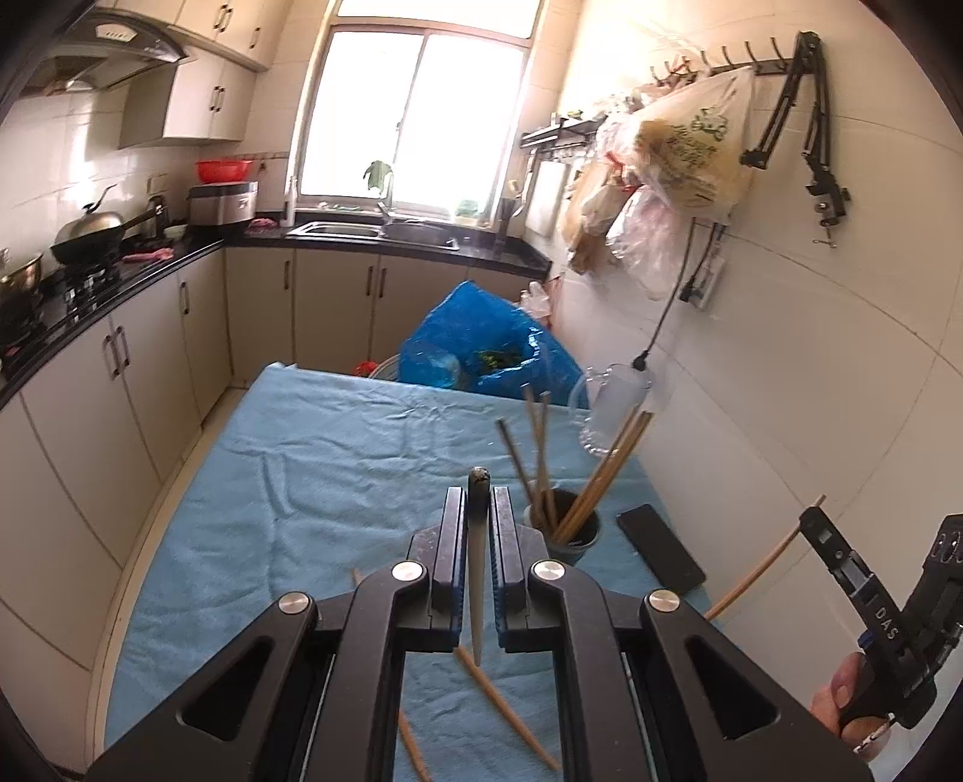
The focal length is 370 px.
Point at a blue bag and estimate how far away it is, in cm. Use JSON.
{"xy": [473, 321], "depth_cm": 90.1}
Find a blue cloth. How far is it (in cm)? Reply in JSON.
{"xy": [319, 482], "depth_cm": 44.2}
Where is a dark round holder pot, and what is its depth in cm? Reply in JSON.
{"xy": [590, 530], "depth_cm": 36.9}
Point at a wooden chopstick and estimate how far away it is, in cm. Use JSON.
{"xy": [463, 655], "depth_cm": 29.7}
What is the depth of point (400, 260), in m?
1.41
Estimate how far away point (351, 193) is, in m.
1.76
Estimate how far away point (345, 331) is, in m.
1.55
